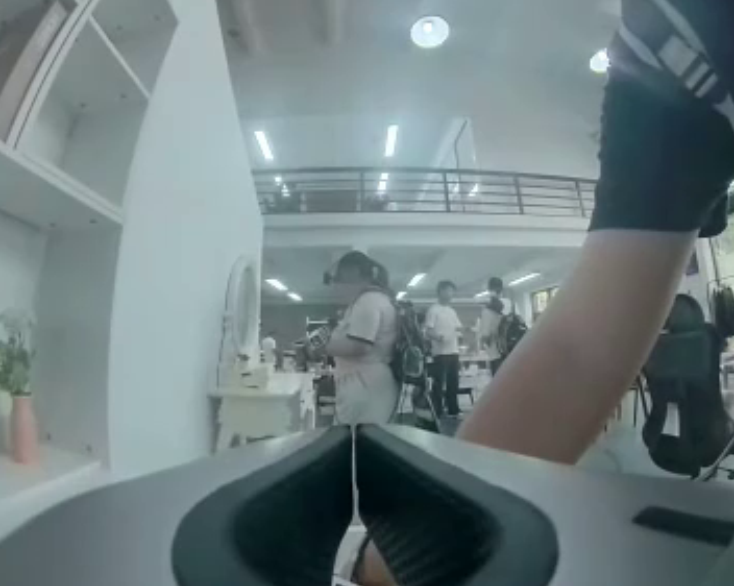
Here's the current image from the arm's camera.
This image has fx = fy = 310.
1. I need to know: is the spot at pixel (476, 140) nearer the camera than the spot at pixel (186, 309) is? (Y/N)
N
2. I need to know: is the spot at pixel (207, 378) nearer the camera than the spot at pixel (322, 111) is? (Y/N)
Y
3. I need to know: is the spot at pixel (194, 376) nearer the camera than the spot at pixel (495, 40) is? (Y/N)
Y
4. Estimate, in the real 3D scene, the distance from the spot at pixel (207, 378) to the spot at pixel (322, 111). Use metres. Tell me briefly.
5.26 m
5. how far between the spot at pixel (495, 40) and the spot at pixel (476, 140)
Use metres. Tell me briefly.
Approximately 1.97 m.
6. I want to know how far the spot at pixel (593, 107) is from the camera. Use metres. Tell me briefly.
5.50 m, roughly.
